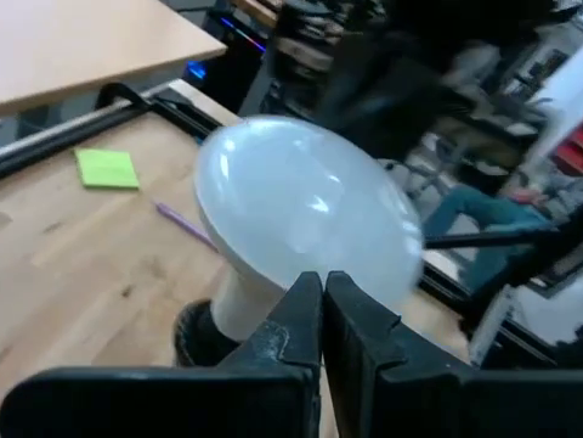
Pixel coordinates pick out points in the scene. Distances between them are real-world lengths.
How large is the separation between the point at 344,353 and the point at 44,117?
76.7 centimetres

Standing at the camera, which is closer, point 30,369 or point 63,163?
point 30,369

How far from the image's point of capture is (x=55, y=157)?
531mm

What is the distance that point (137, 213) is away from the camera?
53.5 cm

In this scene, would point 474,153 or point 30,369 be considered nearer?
point 474,153

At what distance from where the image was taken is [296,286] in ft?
0.30

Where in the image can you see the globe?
(304, 213)

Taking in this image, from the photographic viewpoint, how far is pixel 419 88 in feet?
0.72

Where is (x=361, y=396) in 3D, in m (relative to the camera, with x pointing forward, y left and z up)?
(0.068, -0.012, -0.031)

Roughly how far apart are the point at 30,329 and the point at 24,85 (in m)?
0.45

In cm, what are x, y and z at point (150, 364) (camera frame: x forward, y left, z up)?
(39.7, 14.5, -14.8)

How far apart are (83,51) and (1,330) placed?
0.64m

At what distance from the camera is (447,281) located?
0.80 m

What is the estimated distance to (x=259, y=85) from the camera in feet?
7.31

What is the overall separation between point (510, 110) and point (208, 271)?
406 millimetres

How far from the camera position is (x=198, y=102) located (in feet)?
2.69

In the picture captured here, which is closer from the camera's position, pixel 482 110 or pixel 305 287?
pixel 305 287

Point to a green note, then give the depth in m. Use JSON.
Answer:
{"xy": [106, 169], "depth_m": 0.555}

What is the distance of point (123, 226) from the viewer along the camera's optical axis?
0.51 metres
